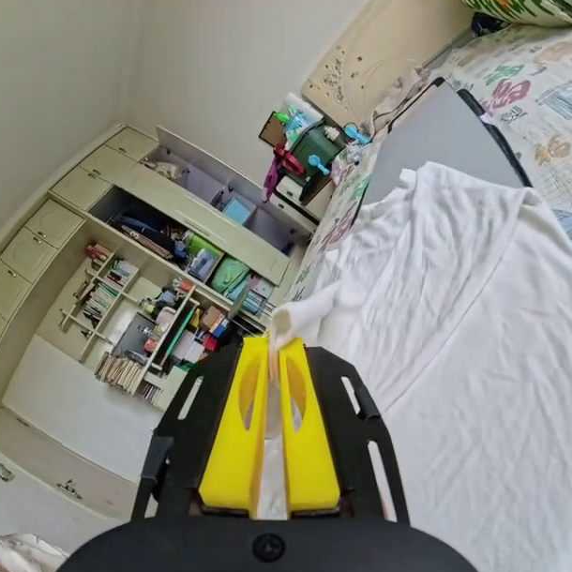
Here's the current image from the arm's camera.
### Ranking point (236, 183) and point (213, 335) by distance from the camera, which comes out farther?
point (236, 183)

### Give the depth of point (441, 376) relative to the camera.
1.0 ft

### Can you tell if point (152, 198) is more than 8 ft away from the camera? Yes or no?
yes

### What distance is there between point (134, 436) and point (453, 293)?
12.8 ft

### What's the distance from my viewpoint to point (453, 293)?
1.2 ft

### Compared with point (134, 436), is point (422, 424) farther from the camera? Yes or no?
no

